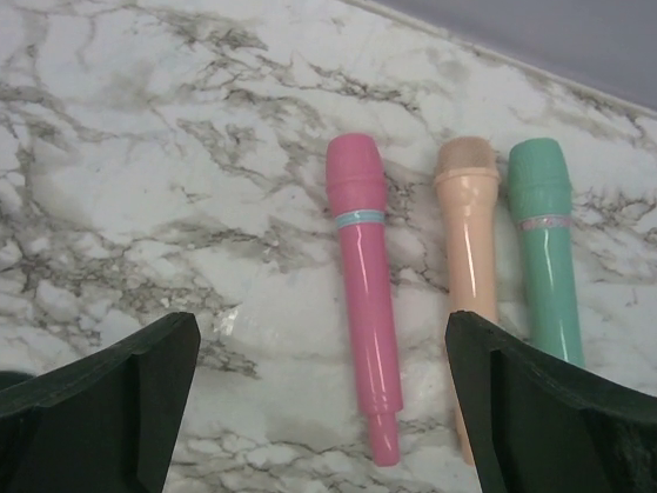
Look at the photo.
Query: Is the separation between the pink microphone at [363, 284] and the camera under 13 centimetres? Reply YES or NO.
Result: NO
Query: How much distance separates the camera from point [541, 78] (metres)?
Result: 0.401 metres
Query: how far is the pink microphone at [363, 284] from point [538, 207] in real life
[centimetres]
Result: 14.0 centimetres
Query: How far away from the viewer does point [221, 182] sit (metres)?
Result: 0.377 metres
